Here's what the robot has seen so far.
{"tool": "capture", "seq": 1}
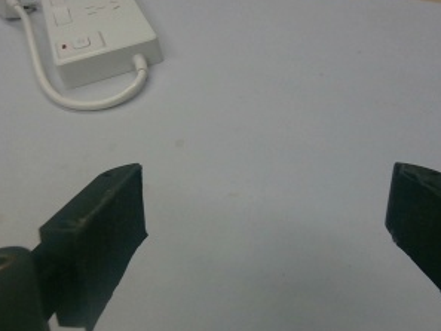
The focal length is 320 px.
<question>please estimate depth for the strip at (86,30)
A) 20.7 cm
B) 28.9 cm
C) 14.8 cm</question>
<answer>B</answer>
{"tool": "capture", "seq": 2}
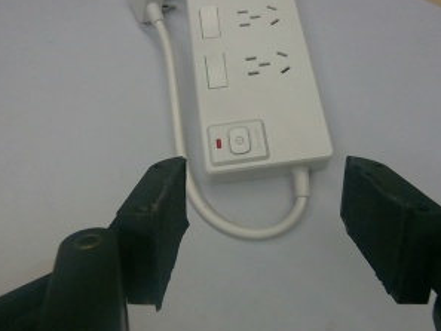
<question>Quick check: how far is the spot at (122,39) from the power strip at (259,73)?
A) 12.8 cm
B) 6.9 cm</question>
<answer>A</answer>
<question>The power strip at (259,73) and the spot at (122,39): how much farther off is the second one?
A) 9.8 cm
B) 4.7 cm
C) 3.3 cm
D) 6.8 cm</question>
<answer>B</answer>
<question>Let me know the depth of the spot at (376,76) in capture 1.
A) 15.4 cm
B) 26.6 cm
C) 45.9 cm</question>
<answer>B</answer>
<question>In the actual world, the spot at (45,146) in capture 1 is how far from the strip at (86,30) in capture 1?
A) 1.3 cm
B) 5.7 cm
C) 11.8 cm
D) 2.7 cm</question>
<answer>C</answer>
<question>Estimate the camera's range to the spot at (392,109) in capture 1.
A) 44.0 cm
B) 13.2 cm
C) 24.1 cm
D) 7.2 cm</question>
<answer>C</answer>
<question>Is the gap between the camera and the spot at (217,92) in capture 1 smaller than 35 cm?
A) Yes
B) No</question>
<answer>A</answer>
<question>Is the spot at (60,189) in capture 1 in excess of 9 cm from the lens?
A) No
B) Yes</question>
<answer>B</answer>
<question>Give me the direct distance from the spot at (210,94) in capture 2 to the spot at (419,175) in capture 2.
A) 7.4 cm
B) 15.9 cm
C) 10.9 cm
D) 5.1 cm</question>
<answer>B</answer>
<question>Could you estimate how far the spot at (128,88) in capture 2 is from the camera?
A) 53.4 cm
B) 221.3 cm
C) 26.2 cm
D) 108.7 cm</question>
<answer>C</answer>
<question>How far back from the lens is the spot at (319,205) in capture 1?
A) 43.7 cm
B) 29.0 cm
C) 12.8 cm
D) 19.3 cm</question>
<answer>D</answer>
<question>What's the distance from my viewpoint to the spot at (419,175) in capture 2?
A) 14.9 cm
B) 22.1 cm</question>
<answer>B</answer>
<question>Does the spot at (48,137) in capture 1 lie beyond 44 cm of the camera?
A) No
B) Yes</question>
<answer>A</answer>
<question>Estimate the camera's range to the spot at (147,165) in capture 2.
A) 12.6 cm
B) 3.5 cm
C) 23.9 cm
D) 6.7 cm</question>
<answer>C</answer>
